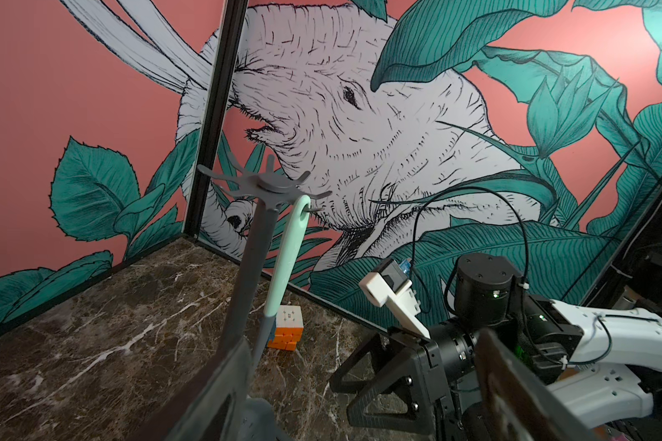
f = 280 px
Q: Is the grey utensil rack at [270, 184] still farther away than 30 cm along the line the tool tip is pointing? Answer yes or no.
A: no
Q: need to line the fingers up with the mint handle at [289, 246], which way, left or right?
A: left
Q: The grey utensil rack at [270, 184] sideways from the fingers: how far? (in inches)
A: left by 2.7 in
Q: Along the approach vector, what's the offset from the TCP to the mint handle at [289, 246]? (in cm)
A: about 11.1 cm
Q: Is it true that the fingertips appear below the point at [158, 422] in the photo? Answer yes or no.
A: no
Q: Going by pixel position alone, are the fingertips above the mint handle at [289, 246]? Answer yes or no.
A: no
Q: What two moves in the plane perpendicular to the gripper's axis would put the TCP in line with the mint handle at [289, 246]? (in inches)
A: left by 2.1 in; down by 1.8 in
